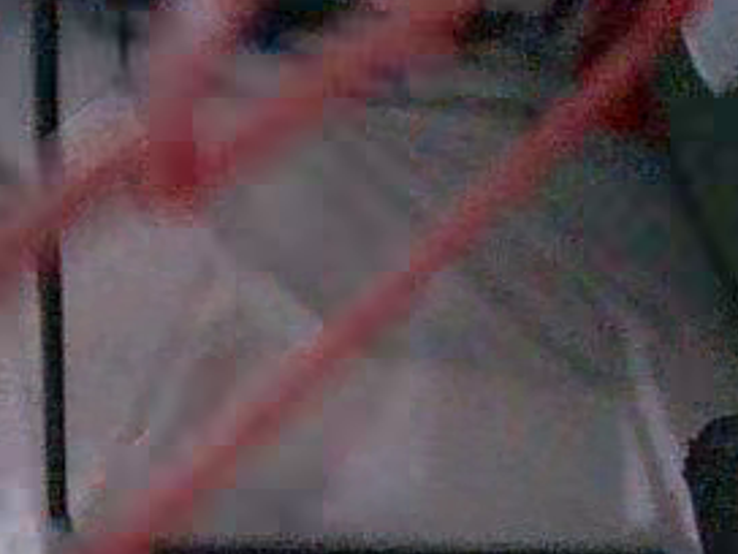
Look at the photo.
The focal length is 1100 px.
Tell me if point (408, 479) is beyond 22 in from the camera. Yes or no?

Yes

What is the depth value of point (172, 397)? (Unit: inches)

39.7 in

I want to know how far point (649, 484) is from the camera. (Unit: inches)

40.3 in

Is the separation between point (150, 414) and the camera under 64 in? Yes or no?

Yes

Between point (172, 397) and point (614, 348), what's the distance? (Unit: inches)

17.7 in

